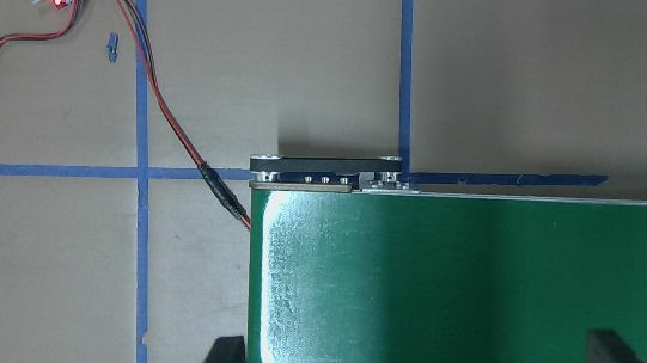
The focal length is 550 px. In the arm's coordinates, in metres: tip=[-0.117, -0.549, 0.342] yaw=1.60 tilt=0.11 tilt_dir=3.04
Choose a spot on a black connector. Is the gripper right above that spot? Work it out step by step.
Black connector: at (217, 185)
Spot straight below the gripper: (382, 219)
Error right in the image ≈ -0.147 m
Error up in the image ≈ 0.025 m
Image right, in the arm's axes = (cos(yaw), sin(yaw)) = (cos(1.60), sin(1.60)) = (-0.029, 1.000)
Image up, in the arm's axes = (-sin(yaw), cos(yaw)) = (-1.000, -0.029)
Move = error right · image right + error up · image up = -0.147 · (-0.029, 1.000) + 0.025 · (-1.000, -0.029) = (-0.021, -0.148) m
Goal = tip + move = (-0.117, -0.549) + (-0.021, -0.148) = (-0.138, -0.697) m
Length of the move = √((-0.021)² + (-0.148)²) = 0.149 m
Lined up (within 0.02 m)? 0.149 ≥ 0.02, so no
